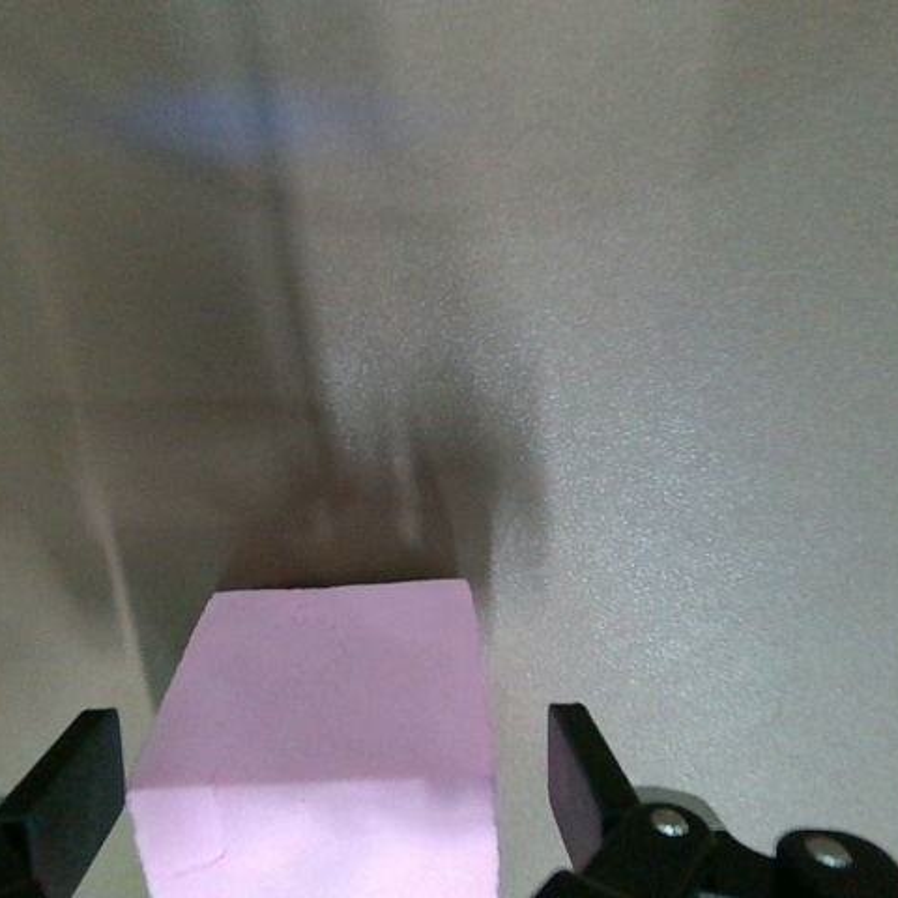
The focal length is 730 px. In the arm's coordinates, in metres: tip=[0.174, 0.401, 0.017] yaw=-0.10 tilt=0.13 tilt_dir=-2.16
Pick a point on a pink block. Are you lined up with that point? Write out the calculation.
Pink block: at (324, 749)
Spot straight below the gripper: (336, 715)
Gap right in the image: about 0.002 m
Gap up in the image: about 0.015 m (as if seen from straight overhead; perspective puts the point's pixel below the landing spot)
Image right, in the arm's axes = (cos(yaw), sin(yaw)) = (cos(-0.10), sin(-0.10)) = (0.995, -0.100)
Image up, in the arm's axes = (-sin(yaw), cos(yaw)) = (0.100, 0.995)
Move = gap right * image right + gap up * image up = 0.002 * (0.995, -0.100) + 0.015 * (0.100, 0.995) = (0.003, 0.015) m
Goal = tip + move = (0.174, 0.401) + (0.003, 0.015) = (0.177, 0.416) m
Length of the move = sqrt(0.003^2 + 0.015^2) = 0.015 m
Lined up (within 0.02 m)? 0.015 < 0.02, so yes
